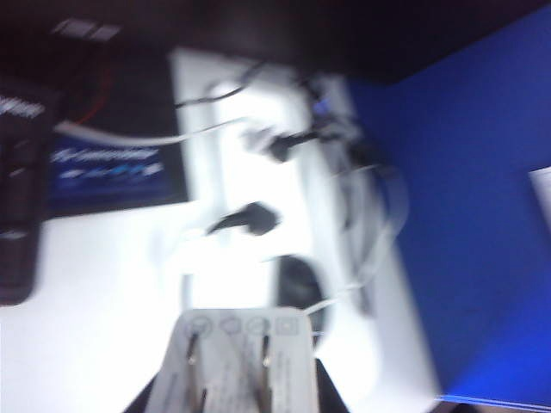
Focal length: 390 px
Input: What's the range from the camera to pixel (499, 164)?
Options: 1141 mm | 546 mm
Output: 546 mm
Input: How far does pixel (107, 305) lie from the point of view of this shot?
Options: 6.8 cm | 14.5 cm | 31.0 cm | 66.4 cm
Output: 31.0 cm
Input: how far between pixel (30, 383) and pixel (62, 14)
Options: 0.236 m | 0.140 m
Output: 0.236 m
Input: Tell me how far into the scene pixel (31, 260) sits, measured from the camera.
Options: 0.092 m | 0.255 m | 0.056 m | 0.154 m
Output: 0.255 m
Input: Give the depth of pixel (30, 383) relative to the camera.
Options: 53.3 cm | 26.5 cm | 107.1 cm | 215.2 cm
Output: 26.5 cm
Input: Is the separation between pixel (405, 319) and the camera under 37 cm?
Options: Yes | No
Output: No
